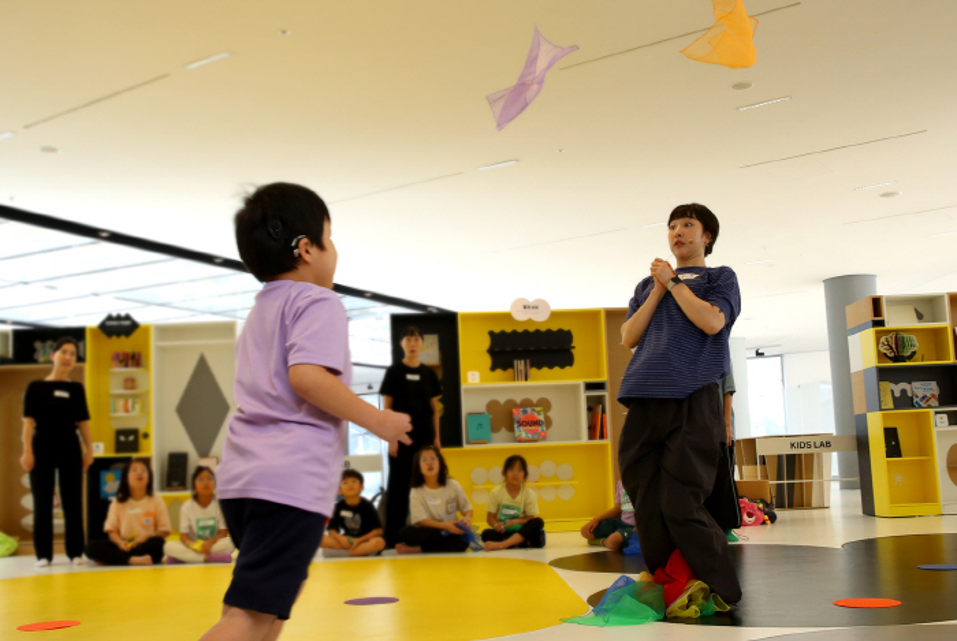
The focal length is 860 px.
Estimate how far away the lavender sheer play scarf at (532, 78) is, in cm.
238.9
